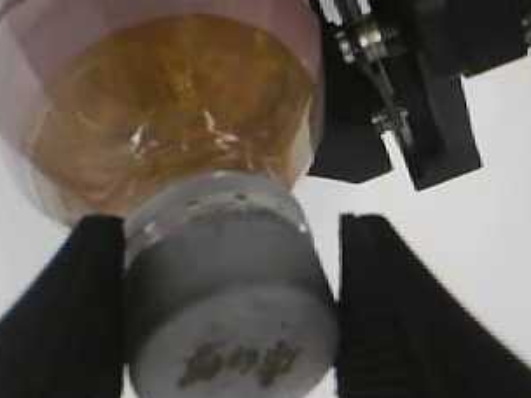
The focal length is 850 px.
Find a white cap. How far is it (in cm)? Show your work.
Position in the image: (226, 329)
Edge pixels: (124, 318), (327, 282)
Size in pixels = √((327 − 124)² + (318 − 282)²) = 206 px
True size ≈ 2.7 cm
Depth = focal length × true size / size in pixels = 850 × 2.7 / 206 = 11.1 cm
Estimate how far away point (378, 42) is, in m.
0.16
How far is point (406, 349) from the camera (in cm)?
8.5
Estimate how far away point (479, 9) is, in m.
0.15
